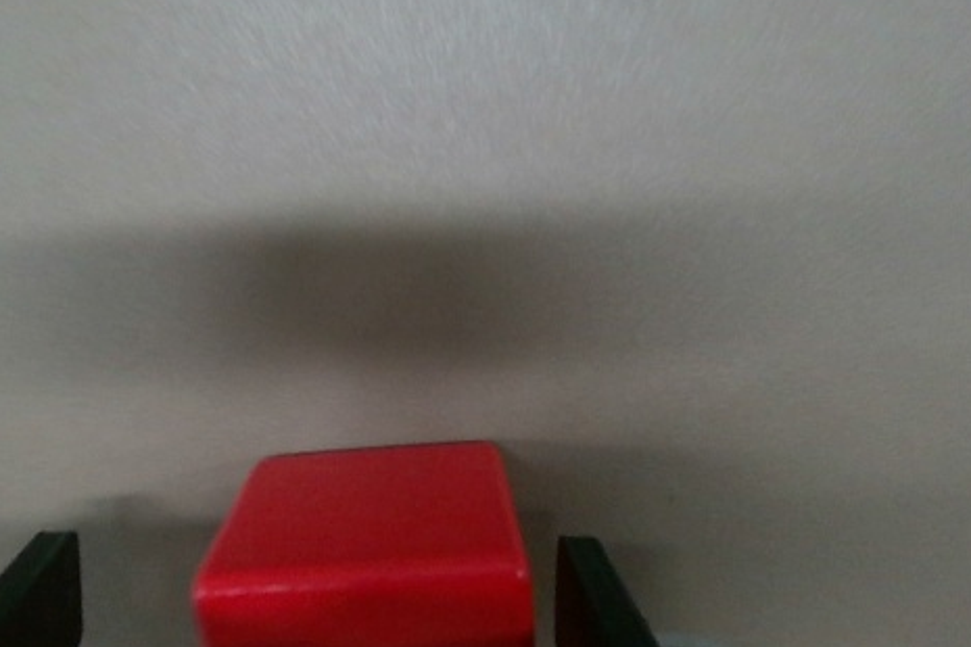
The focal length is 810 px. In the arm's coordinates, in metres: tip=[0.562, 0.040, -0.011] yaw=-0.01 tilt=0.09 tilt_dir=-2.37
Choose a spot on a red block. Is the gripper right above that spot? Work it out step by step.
Red block: pixel (376, 587)
Where the gripper would land: (321, 554)
Offset right in the picture ≈ 0.015 m
Offset up in the picture ≈ 0.022 m (as if seen from straight overhead; perspective puts the point's pixel below the landing spot)
Picture right, in the arm's axes = (cos(yaw), sin(yaw)) = (cos(-0.01), sin(-0.01)) = (1.000, -0.010)
Picture up, in the arm's axes = (-sin(yaw), cos(yaw)) = (0.010, 1.000)
Move = offset right * picture right + offset up * picture up = 0.015 * (1.000, -0.010) + 0.022 * (0.010, 1.000) = (0.015, 0.022) m
Target = tip + move = (0.562, 0.040) + (0.015, 0.022) = (0.577, 0.062) m
Length of the move = sqrt(0.015^2 + 0.022^2) = 0.027 m
Lined up (within 0.02 m)? 0.027 >= 0.02, so no
